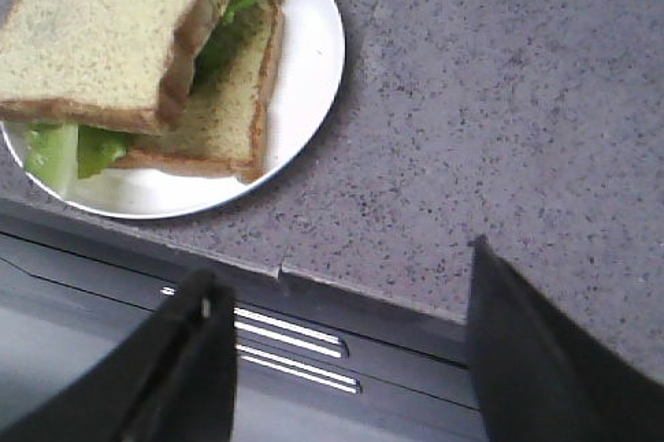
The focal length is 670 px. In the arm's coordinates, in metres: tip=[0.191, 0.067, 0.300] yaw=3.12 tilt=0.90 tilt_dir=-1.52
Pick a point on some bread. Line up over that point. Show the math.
Bread: pixel (99, 41)
Spot straight below the gripper: (395, 440)
Offset right in the image ≈ -0.124 m
Offset up in the image ≈ 0.161 m
Image right, in the arm's axes = (cos(yaw), sin(yaw)) = (cos(3.12), sin(3.12)) = (-1.000, 0.022)
Image up, in the arm's axes = (-sin(yaw), cos(yaw)) = (-0.022, -1.000)
Move = offset right × image right + offset up × image up = -0.124 × (-1.000, 0.022) + 0.161 × (-0.022, -1.000) = (0.120, -0.164) m
Target = tip + move = (0.191, 0.067) + (0.120, -0.164) = (0.311, -0.097) m
Distance to move = √(0.120² + (-0.164)²) = 0.203 m
Lined up before moving (within 0.02 m)? 0.203 ≥ 0.02, so no
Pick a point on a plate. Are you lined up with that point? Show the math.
Plate: pixel (141, 193)
Spot straight below the gripper: (395, 440)
Offset right in the image ≈ -0.121 m
Offset up in the image ≈ 0.114 m
Image right, in the arm's axes = (cos(yaw), sin(yaw)) = (cos(3.12), sin(3.12)) = (-1.000, 0.022)
Image up, in the arm's axes = (-sin(yaw), cos(yaw)) = (-0.022, -1.000)
Move = offset right × image right + offset up × image up = -0.121 × (-1.000, 0.022) + 0.114 × (-0.022, -1.000) = (0.118, -0.117) m
Target = tip + move = (0.191, 0.067) + (0.118, -0.117) = (0.309, -0.050) m
Distance to move = √(0.118² + (-0.117)²) = 0.166 m
Lined up (within 0.02 m)? 0.166 ≥ 0.02, so no
